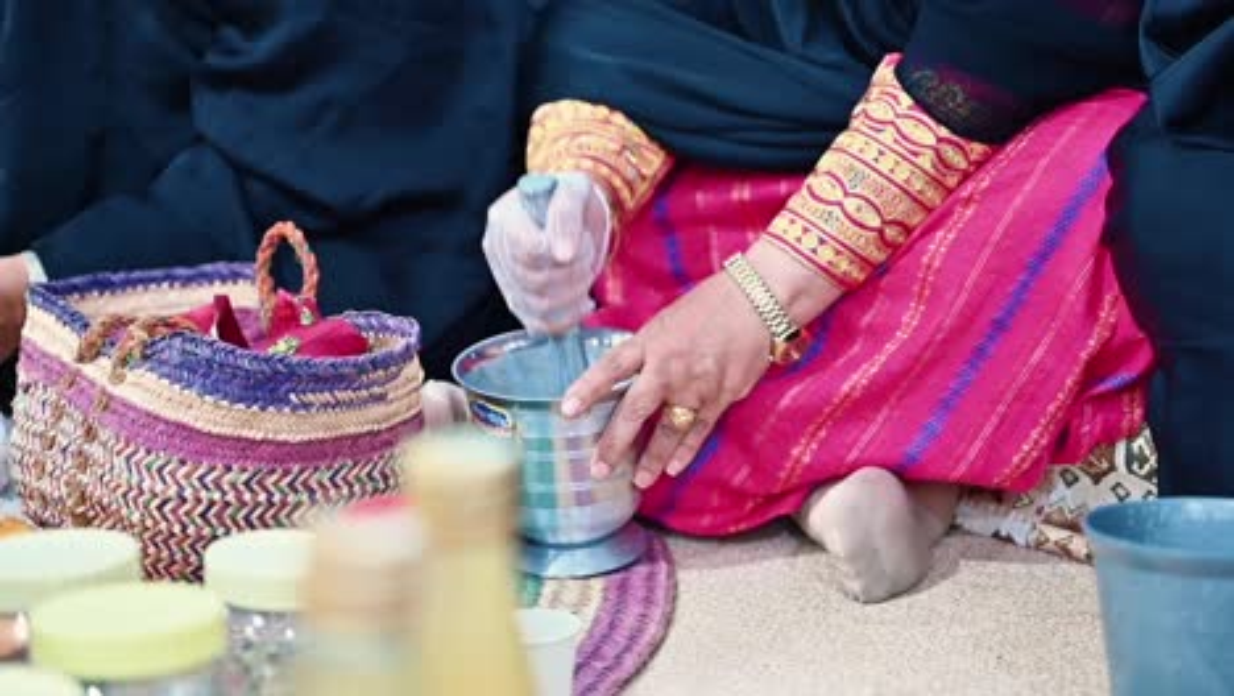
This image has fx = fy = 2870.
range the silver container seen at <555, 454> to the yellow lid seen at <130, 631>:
0.73 m
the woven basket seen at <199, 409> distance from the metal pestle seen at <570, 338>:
0.30 m
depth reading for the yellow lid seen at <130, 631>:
1.32 m
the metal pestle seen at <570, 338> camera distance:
2.09 m
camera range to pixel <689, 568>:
2.08 m
